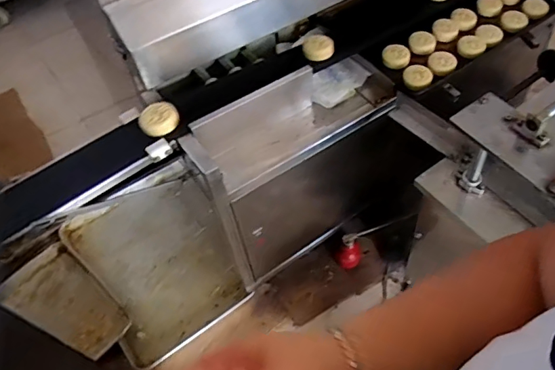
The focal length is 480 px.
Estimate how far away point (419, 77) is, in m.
1.19
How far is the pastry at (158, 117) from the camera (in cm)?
98.3
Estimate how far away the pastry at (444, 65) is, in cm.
123.6
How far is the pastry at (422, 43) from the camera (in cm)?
129.5
